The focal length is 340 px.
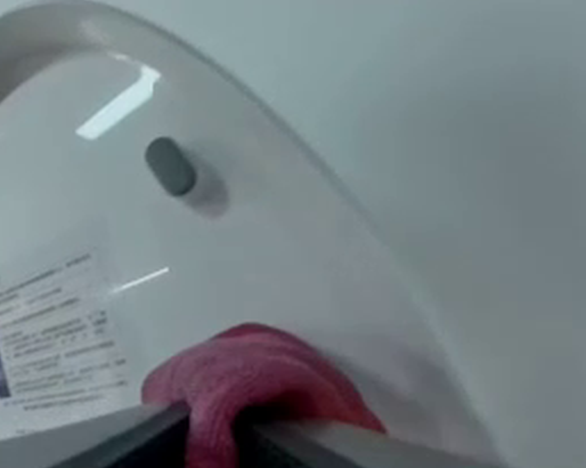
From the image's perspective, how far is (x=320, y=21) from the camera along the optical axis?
0.612 ft

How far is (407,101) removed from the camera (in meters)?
0.177

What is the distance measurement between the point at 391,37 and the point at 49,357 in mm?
284

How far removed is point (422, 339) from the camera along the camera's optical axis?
0.156m

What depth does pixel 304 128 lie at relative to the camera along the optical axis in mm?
179

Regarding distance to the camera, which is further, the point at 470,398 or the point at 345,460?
the point at 470,398

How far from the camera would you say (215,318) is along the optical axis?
0.545 ft

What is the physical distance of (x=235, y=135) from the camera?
170 mm

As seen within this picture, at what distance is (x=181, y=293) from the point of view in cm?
16.9

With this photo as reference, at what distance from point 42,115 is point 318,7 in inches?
7.76

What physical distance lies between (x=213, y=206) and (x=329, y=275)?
0.066 m

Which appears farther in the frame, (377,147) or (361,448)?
(377,147)

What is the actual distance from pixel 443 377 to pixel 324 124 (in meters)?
0.137

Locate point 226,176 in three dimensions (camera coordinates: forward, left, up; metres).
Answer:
(0.169, 0.033, 0.029)

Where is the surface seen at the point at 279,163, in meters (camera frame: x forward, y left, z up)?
(0.167, 0.006, 0.034)

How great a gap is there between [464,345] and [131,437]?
0.154 meters

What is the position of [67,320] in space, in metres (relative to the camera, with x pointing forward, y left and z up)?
(0.177, 0.137, -0.054)

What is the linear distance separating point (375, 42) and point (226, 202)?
0.400ft

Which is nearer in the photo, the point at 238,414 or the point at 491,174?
the point at 238,414

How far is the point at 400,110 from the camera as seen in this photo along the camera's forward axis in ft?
0.580

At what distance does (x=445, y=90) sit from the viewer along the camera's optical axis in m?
0.176
